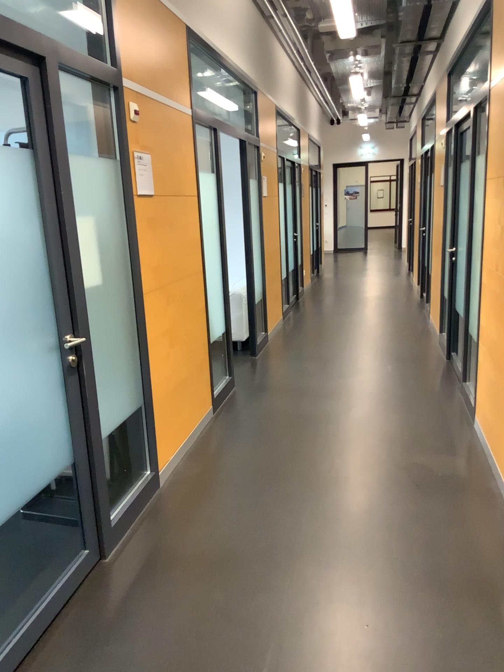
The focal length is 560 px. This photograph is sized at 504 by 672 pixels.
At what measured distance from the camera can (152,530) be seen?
2.67 m

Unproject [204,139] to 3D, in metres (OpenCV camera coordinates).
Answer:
(-0.33, -1.36, 4.00)

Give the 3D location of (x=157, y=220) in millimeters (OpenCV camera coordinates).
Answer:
(-515, -596, 3068)

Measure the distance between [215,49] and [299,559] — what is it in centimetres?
364

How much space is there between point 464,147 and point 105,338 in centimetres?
289

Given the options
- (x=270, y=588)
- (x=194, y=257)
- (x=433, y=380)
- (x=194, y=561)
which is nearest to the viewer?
(x=270, y=588)

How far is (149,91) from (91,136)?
504 millimetres

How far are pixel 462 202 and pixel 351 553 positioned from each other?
103 inches

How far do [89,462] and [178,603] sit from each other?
2.21 ft

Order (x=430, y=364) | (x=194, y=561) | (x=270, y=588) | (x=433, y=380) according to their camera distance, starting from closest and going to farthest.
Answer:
(x=270, y=588), (x=194, y=561), (x=433, y=380), (x=430, y=364)

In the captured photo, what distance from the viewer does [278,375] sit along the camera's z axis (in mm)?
4852

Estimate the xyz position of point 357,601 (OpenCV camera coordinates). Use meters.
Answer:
(0.41, 1.04, 2.13)

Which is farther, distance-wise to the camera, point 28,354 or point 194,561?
point 194,561

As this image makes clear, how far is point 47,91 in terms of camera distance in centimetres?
205

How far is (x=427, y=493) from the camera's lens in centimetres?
285

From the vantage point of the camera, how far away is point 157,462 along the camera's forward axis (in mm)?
3113

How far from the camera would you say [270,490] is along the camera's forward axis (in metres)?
2.98

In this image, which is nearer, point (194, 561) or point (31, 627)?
point (31, 627)

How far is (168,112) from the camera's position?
3.23 metres

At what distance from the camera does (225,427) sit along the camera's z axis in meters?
3.85

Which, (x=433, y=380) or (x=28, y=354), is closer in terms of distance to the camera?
(x=28, y=354)

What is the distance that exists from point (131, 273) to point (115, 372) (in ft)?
1.67

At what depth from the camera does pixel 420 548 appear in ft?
7.95
